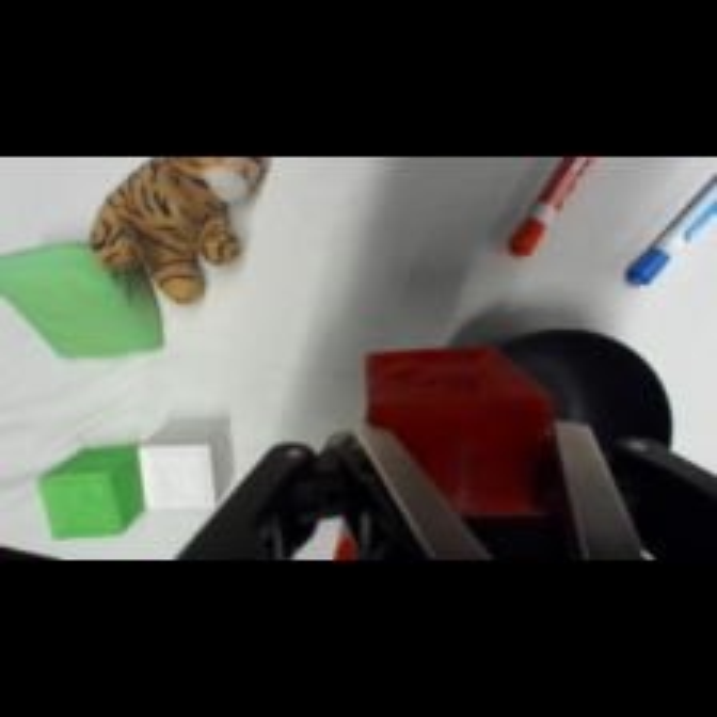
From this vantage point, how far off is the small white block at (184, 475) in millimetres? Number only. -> 304
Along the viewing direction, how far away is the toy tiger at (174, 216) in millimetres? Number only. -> 238
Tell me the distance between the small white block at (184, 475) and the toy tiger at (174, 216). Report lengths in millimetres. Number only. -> 192
